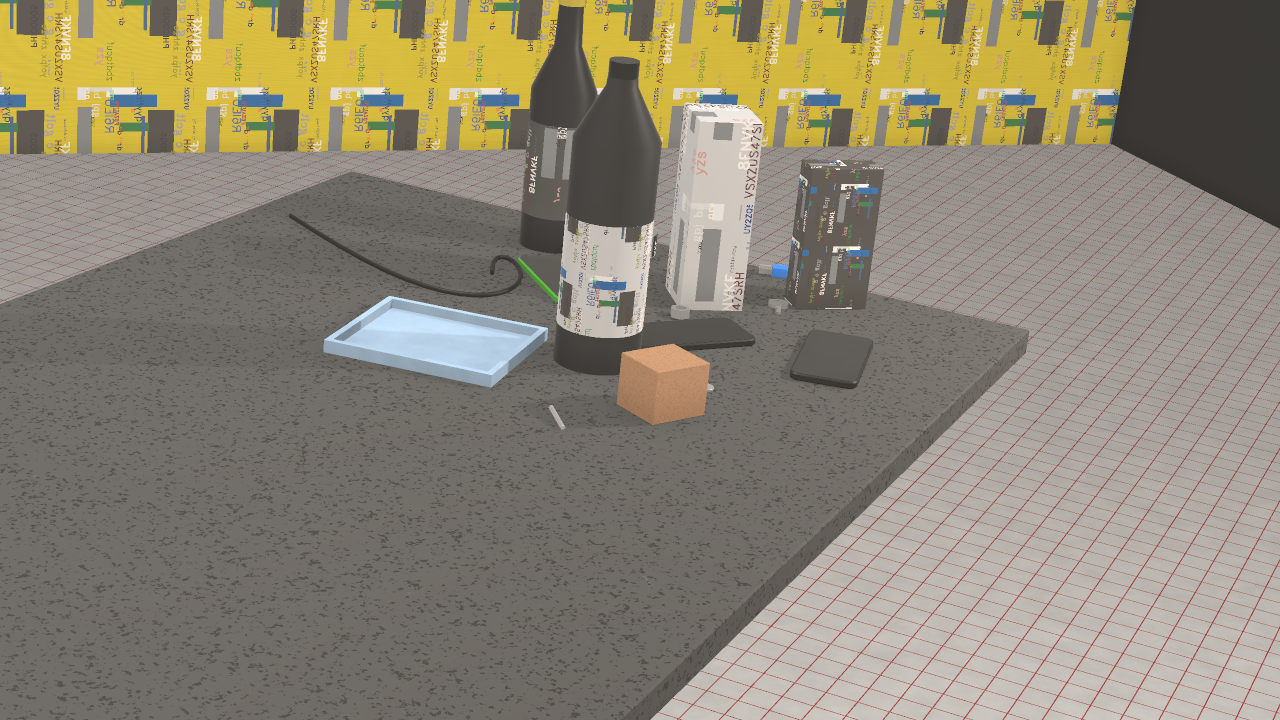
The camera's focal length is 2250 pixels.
Are the camera and the box near (833, 234) separated by more than 5 m?
Answer: no
Are the camera and the tray near (437, 341) separated by more than 1 m?
Answer: yes
Are the camera and the bottle near (608, 227) separated by more than 1.5 m?
Answer: yes
Are the camera and the spot at (713, 174) separated by more than 1 m?
Answer: yes
